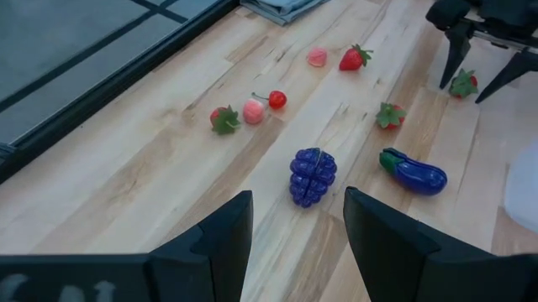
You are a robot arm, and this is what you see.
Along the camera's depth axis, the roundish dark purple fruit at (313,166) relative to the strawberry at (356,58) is closer.
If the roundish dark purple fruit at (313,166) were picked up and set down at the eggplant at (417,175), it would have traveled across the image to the right.
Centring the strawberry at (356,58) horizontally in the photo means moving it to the left.
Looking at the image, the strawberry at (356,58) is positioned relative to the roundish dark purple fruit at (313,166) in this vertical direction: up.
